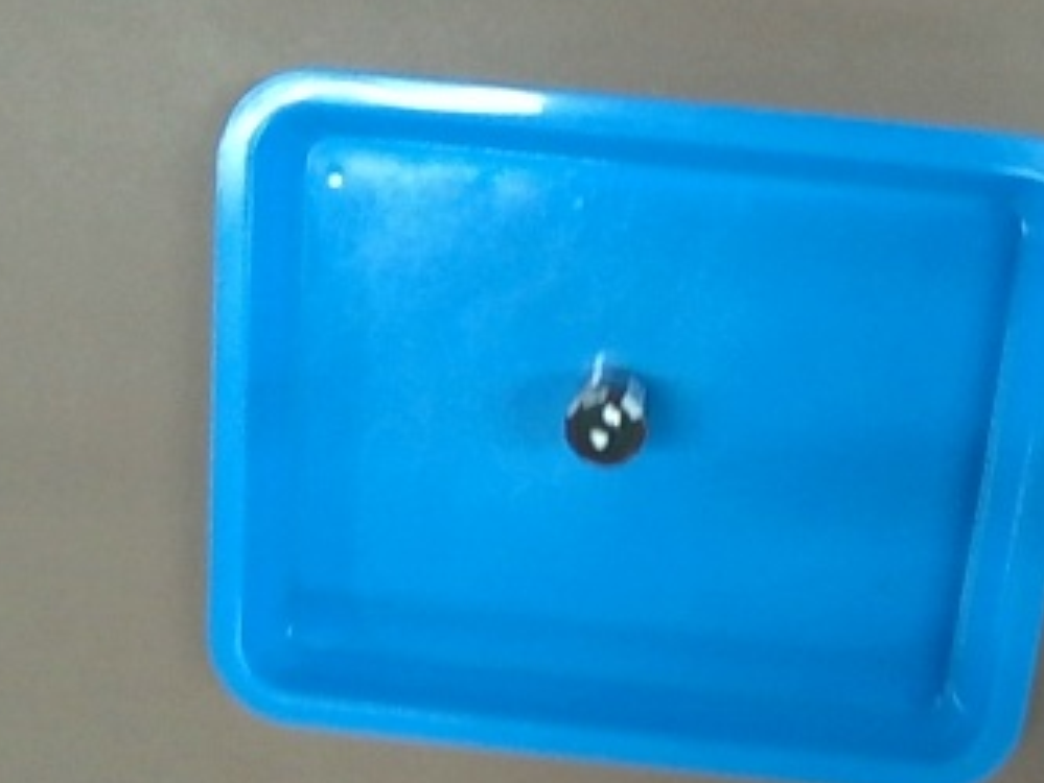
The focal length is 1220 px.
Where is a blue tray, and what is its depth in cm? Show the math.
Pixel: (841, 305)
Endpoints: (607, 758), (673, 104)
Apparent size = sqrt((673 - 607)**2 + (758 - 104)**2) = 657 px
Real size ~ 26.3 cm
Distance from the camera = focal length * real size / apparent size = 1220 * 26.3 / 657 = 48.8 cm
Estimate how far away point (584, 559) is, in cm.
51.1
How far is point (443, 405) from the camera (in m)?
0.50
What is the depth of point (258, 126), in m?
0.45
